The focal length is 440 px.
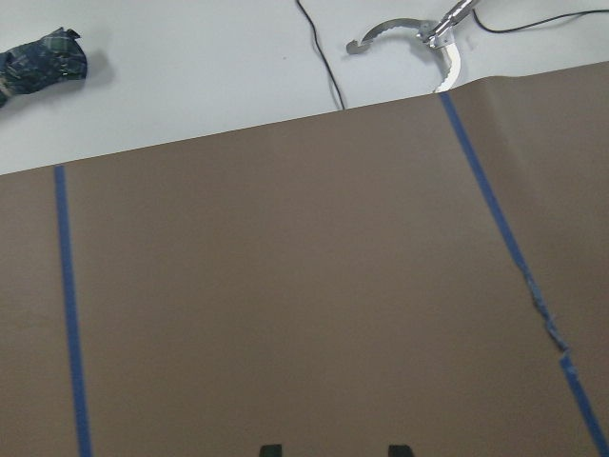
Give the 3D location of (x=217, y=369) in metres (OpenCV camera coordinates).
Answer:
(-0.073, 0.116, 0.370)

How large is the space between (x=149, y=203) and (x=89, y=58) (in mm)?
323

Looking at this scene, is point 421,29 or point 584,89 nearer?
point 584,89

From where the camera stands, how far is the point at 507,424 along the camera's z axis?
14.14 inches

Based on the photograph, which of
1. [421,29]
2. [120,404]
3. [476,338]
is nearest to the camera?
[120,404]

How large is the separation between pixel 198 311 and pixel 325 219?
0.14 meters

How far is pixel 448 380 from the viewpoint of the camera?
0.37m

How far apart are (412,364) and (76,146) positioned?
0.48 metres

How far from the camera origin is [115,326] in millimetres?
380

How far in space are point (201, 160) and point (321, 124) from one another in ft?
0.42

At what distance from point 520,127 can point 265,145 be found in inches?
10.44

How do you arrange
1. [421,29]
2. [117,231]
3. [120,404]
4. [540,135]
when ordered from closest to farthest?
[120,404] → [117,231] → [540,135] → [421,29]

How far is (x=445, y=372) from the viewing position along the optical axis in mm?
373

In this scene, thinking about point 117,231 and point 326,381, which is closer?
point 326,381

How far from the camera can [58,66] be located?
1.914 ft

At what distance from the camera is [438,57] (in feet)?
2.03

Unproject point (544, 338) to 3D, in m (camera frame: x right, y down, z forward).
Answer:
(0.209, 0.093, 0.384)

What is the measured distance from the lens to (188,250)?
1.328 ft

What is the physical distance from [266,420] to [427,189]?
256 mm

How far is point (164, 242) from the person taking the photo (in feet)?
1.34

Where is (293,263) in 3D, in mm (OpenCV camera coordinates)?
(-10, 29, 403)

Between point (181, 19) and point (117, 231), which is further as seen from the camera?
point (181, 19)

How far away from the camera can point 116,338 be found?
0.38m
